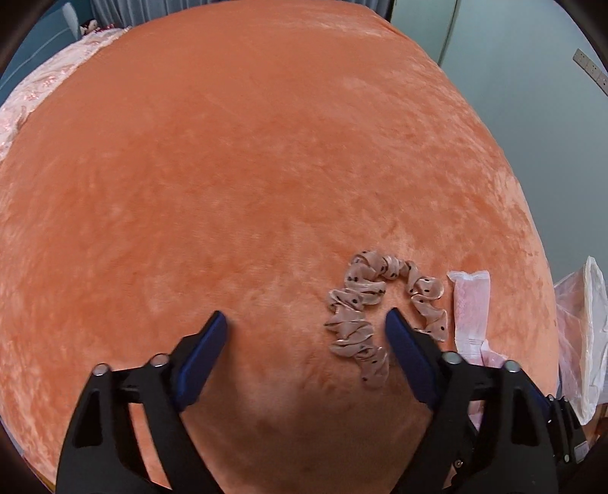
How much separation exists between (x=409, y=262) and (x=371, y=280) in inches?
1.11

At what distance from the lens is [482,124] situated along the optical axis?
0.232 meters

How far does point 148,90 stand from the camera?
0.221m

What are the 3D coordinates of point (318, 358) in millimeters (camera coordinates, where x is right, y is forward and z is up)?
(8, 117, -60)

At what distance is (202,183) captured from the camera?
0.515 feet

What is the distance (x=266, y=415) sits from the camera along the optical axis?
10.2 cm

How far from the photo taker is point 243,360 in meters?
0.114

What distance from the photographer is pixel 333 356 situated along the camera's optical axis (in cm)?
11.8

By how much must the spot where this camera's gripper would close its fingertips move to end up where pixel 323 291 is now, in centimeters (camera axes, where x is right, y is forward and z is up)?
(1.1, 0.1, 0.9)

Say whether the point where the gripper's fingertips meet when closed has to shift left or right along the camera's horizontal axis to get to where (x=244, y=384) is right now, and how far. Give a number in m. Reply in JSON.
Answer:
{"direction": "left", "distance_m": 0.032}

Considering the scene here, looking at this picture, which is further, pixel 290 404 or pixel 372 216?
pixel 372 216

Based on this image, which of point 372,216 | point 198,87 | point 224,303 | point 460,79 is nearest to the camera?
point 224,303

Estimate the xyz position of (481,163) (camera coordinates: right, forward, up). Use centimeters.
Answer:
(19.4, 19.0, 9.2)

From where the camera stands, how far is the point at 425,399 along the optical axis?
6.3 cm

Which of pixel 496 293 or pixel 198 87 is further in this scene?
pixel 198 87

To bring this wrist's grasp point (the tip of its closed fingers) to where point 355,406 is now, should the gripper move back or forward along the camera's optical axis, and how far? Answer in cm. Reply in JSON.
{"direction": "back", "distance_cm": 2.5}

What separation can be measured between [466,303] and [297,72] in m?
0.298

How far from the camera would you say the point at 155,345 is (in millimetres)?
111

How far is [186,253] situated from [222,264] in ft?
0.086

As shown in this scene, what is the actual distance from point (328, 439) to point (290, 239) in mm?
123

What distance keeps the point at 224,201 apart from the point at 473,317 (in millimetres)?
189

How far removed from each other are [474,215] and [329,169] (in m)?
0.129

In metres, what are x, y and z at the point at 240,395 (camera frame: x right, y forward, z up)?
(-0.035, 0.105, -0.080)

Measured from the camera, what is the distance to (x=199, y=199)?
0.151 metres

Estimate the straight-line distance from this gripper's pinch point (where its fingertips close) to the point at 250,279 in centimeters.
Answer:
3.5

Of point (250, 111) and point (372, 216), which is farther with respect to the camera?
point (250, 111)

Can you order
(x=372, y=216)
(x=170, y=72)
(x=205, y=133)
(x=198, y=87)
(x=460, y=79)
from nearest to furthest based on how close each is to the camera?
(x=372, y=216)
(x=205, y=133)
(x=198, y=87)
(x=170, y=72)
(x=460, y=79)
